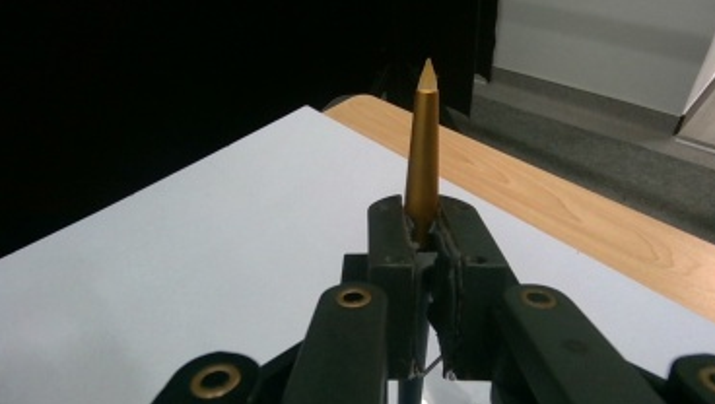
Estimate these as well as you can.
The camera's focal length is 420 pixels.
The spot at pixel (53, 263) is how far from the camera? Report lengths in metres. Number only. 0.42
The spot at pixel (614, 189) closer than the spot at pixel (35, 255)? Return a boolean. false
Now determine: the spot at pixel (82, 385) or the spot at pixel (646, 206), which is farther from the camera? spot at pixel (646, 206)
